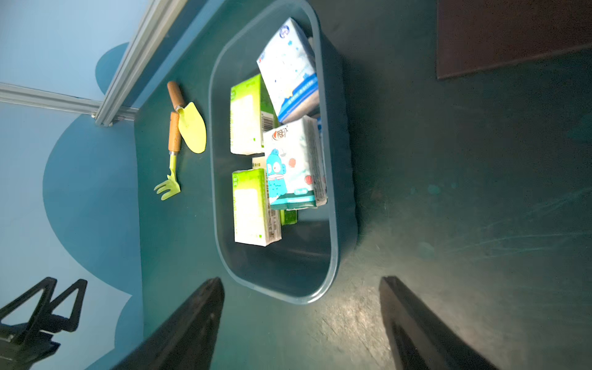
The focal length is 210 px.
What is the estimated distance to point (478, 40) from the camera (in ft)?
0.489

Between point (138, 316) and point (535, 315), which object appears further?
point (138, 316)

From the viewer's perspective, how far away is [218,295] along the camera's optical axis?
0.311ft

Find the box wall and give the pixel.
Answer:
(343, 160)

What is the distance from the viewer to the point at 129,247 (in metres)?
0.644

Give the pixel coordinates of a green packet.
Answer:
(247, 115)

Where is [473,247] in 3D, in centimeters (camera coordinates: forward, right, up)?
(15.0, 12.8, -4.9)

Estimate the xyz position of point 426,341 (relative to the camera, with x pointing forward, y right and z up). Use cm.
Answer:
(6.4, 4.0, -4.8)

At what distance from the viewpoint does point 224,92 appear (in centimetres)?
26.8

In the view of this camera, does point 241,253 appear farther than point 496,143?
Yes

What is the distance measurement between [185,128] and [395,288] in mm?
445

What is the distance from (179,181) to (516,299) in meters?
0.515

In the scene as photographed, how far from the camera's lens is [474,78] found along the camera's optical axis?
0.151 metres

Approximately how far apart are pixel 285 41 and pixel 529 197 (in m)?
0.221

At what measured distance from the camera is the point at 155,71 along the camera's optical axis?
1.683ft

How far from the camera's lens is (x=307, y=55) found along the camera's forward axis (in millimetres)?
189

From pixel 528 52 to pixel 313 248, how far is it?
225mm

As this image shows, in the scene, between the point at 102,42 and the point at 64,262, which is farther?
the point at 64,262

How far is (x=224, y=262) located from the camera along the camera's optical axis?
238mm
